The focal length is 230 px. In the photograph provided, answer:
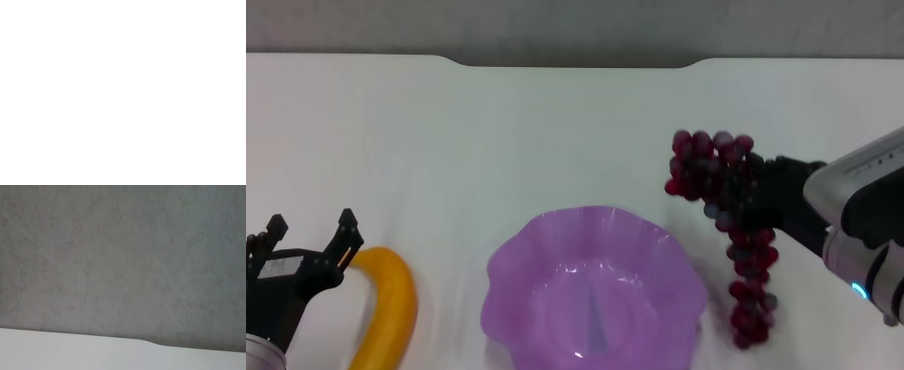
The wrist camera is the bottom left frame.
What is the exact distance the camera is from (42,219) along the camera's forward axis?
552 mm

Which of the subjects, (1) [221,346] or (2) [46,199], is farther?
(1) [221,346]

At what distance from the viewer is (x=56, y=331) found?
1.975ft

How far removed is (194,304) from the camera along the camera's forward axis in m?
0.61

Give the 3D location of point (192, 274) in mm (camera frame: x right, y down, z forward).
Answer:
(182, -10, 593)

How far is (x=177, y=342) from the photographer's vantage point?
62.3 centimetres

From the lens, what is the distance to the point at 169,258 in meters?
0.58

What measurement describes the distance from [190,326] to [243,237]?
0.848ft

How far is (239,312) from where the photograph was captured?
24.27 inches

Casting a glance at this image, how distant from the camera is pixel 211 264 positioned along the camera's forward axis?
591 millimetres

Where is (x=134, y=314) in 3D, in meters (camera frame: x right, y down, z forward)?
(0.035, 0.092, 0.603)

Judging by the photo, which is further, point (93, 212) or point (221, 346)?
point (221, 346)

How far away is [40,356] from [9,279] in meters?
0.22

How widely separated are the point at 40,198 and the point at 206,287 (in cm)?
45.7

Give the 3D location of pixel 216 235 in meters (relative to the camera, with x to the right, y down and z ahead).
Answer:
(0.235, -0.107, 0.579)

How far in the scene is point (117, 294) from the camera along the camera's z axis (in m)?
0.59

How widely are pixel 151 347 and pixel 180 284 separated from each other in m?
0.17

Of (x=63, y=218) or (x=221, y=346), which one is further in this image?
(x=221, y=346)

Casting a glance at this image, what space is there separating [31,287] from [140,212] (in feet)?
1.06

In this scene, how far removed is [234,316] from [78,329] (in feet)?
1.33

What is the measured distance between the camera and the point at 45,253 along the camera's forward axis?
56.6 cm
